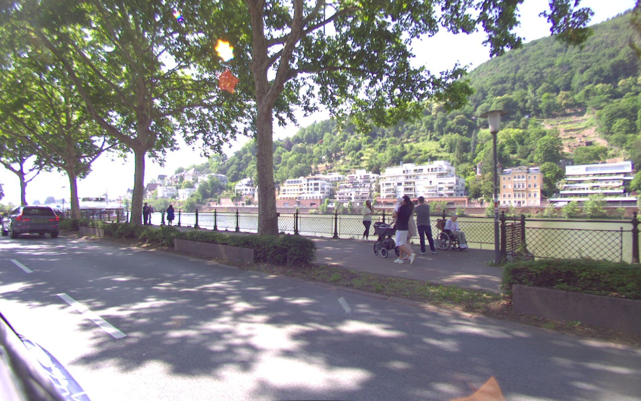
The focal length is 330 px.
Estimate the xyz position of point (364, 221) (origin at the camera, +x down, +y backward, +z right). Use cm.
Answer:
(90, -1386, 204)

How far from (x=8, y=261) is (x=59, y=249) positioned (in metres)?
3.23

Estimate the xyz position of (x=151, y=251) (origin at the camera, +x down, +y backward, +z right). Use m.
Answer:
(1.80, -11.82, -5.83)

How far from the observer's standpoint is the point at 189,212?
79.1 ft

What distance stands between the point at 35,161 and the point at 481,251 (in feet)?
173

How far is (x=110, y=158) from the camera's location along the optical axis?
116 feet

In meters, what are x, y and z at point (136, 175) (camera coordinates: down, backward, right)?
(-1.35, -19.80, -10.63)

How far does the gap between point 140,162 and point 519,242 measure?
1961cm

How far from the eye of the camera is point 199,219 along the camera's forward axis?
2175 cm

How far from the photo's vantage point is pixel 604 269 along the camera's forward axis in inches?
162

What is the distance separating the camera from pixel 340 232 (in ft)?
49.9

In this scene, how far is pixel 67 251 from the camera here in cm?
1181

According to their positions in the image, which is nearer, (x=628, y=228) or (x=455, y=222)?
(x=628, y=228)

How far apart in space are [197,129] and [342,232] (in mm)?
14637

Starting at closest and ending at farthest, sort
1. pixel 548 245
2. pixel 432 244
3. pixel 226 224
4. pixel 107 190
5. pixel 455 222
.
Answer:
pixel 548 245
pixel 432 244
pixel 455 222
pixel 226 224
pixel 107 190

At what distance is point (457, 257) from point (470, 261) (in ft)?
2.06

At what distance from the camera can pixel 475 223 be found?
1142 centimetres

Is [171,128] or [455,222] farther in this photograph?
[171,128]

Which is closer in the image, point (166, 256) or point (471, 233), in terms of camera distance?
point (166, 256)

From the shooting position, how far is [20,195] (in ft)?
144

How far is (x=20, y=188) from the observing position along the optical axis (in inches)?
1733

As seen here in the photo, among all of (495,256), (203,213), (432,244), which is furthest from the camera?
(203,213)

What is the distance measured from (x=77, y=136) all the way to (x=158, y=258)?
24642 mm
